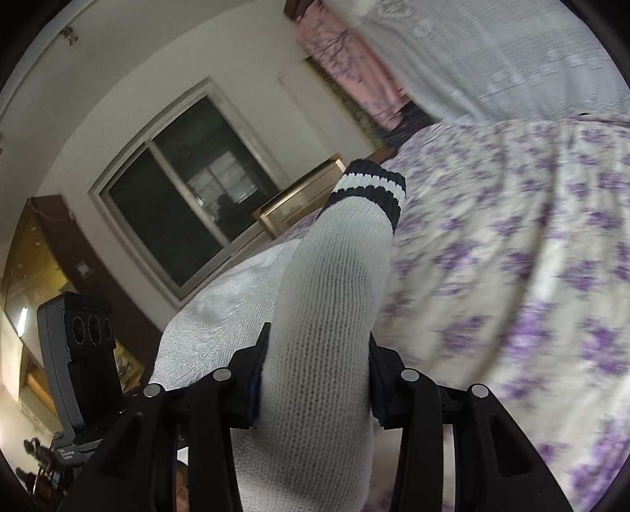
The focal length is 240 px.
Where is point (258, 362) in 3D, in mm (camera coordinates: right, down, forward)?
(-22, 35, 86)

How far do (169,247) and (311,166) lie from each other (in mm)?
1104

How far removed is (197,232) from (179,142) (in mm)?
632

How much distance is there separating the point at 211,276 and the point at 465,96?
1.741 metres

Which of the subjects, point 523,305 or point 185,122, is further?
point 185,122

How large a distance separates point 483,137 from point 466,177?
25.5 centimetres

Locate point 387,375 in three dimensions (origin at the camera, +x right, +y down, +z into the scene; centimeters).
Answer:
(2.5, 3.8, 8.0)

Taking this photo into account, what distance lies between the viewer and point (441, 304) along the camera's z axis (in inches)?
8.69

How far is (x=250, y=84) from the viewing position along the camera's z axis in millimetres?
1161

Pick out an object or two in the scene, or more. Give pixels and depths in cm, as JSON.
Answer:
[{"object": "white sock", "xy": [335, 299], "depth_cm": 9.4}, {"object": "bed", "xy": [512, 256], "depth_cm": 19.6}]

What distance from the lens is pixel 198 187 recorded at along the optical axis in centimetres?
139.4

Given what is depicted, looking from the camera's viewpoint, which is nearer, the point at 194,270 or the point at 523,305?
the point at 523,305

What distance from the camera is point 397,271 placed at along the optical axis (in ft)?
1.037

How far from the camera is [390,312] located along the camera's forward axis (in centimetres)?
26.3

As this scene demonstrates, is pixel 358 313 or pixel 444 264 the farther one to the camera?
pixel 444 264

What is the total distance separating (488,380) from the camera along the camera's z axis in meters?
0.129

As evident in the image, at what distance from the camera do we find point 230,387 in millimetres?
71

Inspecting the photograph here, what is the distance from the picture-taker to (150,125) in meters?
1.105
